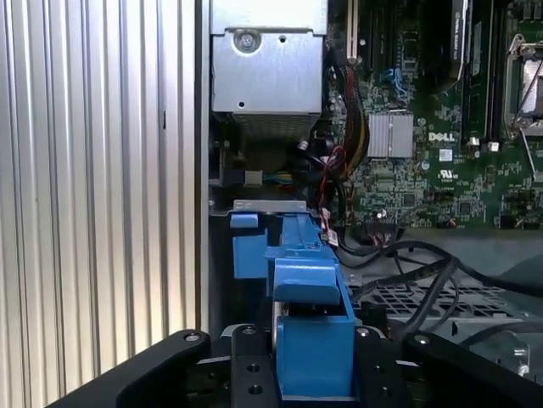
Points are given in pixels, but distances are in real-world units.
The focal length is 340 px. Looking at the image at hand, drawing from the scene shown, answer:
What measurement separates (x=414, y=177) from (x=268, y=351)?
287mm

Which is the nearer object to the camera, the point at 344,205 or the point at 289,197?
the point at 289,197

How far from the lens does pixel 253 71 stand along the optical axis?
0.190 m

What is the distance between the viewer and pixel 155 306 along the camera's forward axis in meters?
0.364

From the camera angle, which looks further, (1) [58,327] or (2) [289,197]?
(1) [58,327]

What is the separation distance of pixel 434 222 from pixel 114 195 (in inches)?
13.12

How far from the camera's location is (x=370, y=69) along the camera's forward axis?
32.7 cm

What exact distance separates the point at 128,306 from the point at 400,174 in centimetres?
31.8

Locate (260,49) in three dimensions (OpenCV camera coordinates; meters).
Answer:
(-0.006, -0.090, 0.189)

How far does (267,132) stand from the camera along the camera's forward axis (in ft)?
0.836

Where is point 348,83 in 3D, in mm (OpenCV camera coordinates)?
(61, -98, 264)

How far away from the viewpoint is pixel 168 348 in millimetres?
101

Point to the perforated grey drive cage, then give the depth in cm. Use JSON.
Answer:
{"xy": [482, 309], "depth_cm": 28.4}

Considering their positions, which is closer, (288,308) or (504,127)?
(288,308)

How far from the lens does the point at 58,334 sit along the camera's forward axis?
1.183ft

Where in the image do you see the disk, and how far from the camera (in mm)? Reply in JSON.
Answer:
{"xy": [310, 298], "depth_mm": 101}

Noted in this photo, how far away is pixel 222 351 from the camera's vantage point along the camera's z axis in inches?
4.32

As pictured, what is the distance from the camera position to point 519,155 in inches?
13.24

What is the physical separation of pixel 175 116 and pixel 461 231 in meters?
0.327
